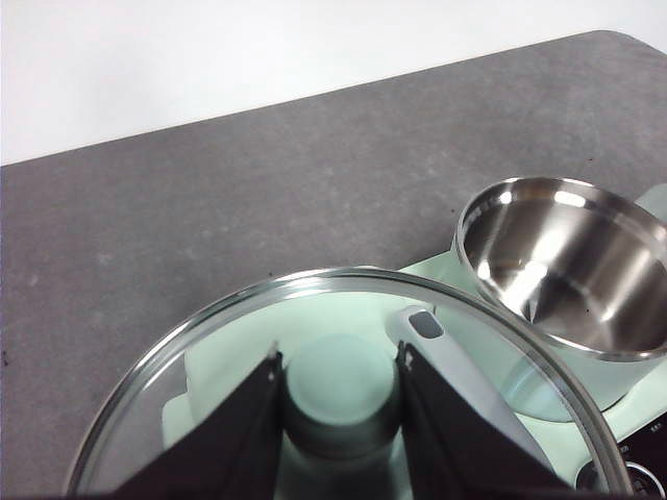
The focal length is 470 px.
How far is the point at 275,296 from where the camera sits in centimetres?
18.0

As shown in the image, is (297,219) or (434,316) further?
(297,219)

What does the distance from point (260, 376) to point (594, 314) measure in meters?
0.361

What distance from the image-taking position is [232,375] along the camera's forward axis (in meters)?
0.170

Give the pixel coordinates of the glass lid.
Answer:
(344, 354)

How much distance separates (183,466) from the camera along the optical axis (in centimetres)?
7.3

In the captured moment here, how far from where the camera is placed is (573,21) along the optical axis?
2.769 ft

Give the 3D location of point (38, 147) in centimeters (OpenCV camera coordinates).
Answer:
(-35.7, -12.2, 56.0)

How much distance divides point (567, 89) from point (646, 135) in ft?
0.456

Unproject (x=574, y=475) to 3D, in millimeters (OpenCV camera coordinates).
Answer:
(136, 131, 277)

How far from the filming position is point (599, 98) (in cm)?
72.3

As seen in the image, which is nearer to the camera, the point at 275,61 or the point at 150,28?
the point at 150,28

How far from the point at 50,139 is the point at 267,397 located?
23.20 inches

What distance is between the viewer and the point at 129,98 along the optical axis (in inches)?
22.48

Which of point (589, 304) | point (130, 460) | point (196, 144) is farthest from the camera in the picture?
point (196, 144)

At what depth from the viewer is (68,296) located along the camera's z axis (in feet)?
1.435

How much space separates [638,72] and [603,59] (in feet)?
0.192

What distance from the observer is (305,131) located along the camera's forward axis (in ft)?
2.073
